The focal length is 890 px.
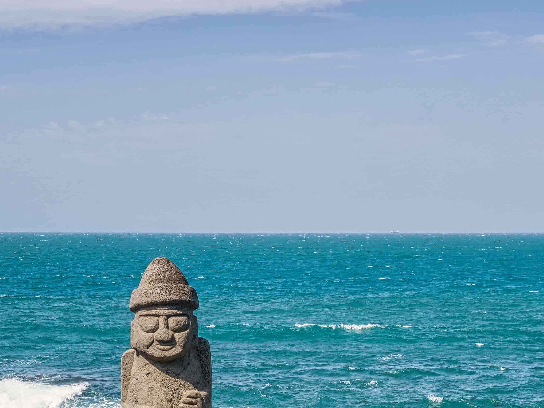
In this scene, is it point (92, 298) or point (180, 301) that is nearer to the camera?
point (180, 301)

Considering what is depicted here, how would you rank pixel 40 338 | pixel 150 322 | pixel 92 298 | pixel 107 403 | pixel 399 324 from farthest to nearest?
pixel 92 298
pixel 399 324
pixel 40 338
pixel 107 403
pixel 150 322

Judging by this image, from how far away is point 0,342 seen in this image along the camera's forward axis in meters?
48.0

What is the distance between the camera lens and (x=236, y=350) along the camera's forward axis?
46.4m

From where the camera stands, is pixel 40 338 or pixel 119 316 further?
pixel 119 316

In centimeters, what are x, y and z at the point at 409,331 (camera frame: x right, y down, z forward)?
(830, 780, 5535)

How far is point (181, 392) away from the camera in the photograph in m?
13.4

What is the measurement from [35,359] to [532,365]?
24.2m

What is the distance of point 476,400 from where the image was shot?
36354 millimetres

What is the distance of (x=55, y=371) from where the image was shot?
39680 mm

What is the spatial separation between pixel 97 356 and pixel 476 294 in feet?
144

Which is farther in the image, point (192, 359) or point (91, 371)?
point (91, 371)

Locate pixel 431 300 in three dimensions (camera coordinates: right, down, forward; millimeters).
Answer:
(12748, 7871, 73383)

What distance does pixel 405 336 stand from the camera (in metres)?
53.1

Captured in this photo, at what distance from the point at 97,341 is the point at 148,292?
36267 mm

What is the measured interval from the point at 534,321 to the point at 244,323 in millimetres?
19223

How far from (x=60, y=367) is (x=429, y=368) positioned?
17380 millimetres

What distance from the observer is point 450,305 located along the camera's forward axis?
229ft

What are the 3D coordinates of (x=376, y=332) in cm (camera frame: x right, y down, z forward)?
(617, 776, 5417)

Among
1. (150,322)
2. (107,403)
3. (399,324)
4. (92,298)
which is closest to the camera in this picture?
(150,322)

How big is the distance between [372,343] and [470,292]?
1316 inches

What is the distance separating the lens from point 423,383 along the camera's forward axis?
39.5 meters

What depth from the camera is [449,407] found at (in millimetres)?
35075
